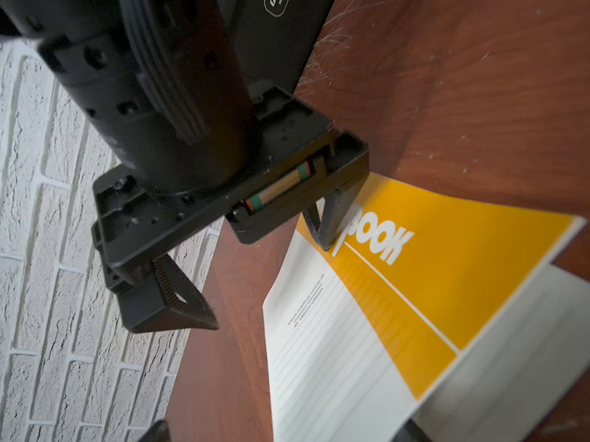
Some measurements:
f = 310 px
If I'm the end effector, what's the offset to the black toolbox @ (281, 18) from my fingertips? Answer: 0.1 in left, then 5.7 in up, then 12.1 in forward
